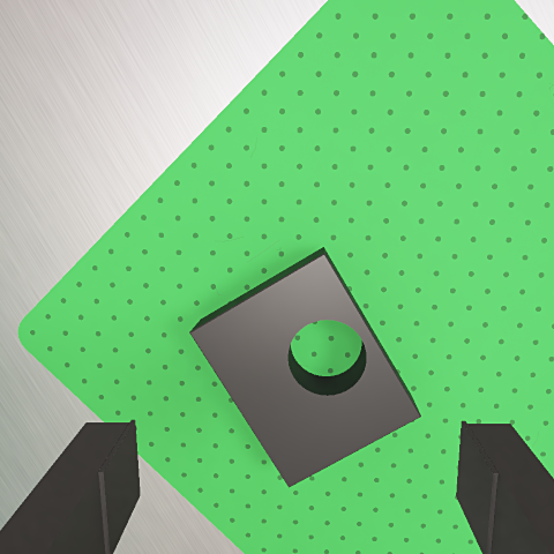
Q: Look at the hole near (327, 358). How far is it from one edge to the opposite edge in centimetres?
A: 3
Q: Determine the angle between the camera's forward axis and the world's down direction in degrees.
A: 10
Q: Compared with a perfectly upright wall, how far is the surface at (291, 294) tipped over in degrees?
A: 90
